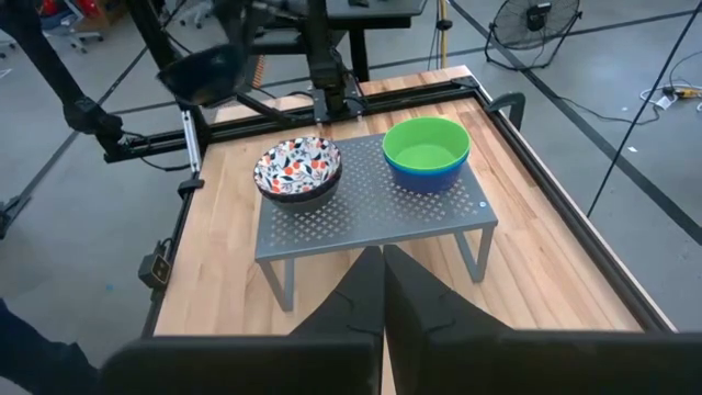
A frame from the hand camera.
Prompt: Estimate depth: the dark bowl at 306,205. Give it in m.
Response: Somewhere near 0.465 meters.

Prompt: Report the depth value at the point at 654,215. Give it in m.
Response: 1.611 meters or so.

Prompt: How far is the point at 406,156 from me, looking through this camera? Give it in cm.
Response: The camera is 51.4 centimeters from the point at 406,156.

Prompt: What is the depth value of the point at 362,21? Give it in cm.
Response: It's 109.0 centimeters away.

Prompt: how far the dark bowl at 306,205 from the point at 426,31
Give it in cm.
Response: About 323.2 centimeters, straight-line.

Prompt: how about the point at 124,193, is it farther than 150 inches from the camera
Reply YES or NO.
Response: NO

